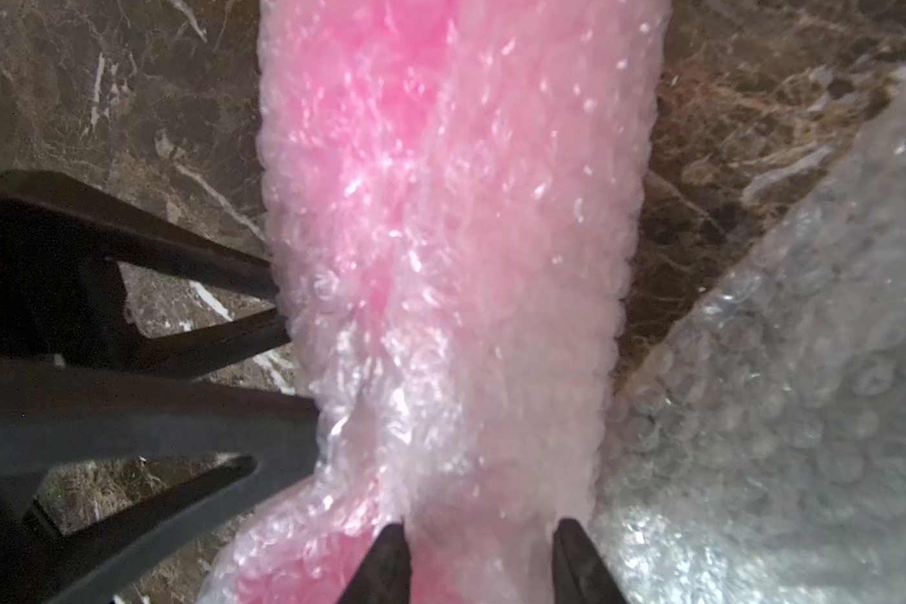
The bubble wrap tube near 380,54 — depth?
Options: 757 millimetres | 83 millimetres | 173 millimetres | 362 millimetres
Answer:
83 millimetres
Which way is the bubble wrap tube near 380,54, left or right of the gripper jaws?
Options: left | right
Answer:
left
